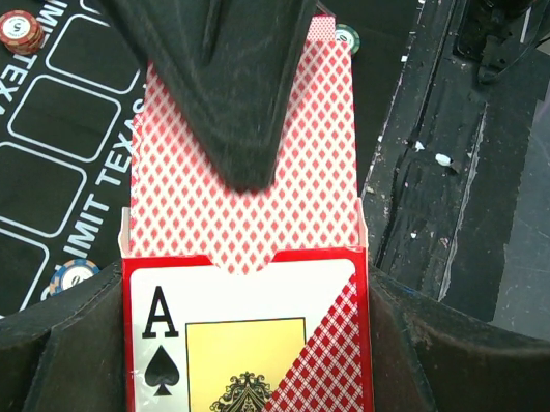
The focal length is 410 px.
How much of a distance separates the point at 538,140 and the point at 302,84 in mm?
440

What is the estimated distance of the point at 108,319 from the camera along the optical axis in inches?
3.83

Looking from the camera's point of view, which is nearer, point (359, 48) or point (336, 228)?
point (336, 228)

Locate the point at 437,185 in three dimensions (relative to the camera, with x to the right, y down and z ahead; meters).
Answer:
(0.168, -0.021, 0.430)

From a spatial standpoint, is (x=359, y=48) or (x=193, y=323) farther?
(x=359, y=48)

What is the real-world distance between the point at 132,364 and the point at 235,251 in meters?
0.04

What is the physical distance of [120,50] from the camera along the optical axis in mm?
415

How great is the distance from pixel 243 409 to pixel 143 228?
53mm

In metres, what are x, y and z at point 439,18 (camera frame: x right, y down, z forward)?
(0.194, -0.222, 0.486)

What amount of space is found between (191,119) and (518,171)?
17.46 inches

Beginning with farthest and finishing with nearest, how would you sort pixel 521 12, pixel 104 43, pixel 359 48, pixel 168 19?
pixel 521 12 → pixel 359 48 → pixel 104 43 → pixel 168 19

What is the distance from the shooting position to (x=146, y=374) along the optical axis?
0.10 metres

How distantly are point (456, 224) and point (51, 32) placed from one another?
0.46m

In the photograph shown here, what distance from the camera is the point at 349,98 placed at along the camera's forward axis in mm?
121

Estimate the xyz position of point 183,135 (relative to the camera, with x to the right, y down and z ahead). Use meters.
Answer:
(-0.026, -0.021, 0.116)

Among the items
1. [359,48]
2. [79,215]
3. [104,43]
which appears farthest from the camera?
[359,48]

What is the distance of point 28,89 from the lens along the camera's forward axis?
0.39 metres

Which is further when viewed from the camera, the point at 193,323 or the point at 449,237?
the point at 449,237

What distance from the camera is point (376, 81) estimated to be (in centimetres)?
44.8

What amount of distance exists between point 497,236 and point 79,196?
415 mm

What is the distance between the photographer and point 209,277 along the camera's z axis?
10.4 cm

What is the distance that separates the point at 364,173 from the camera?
1.376 feet

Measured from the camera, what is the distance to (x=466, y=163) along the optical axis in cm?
44.0
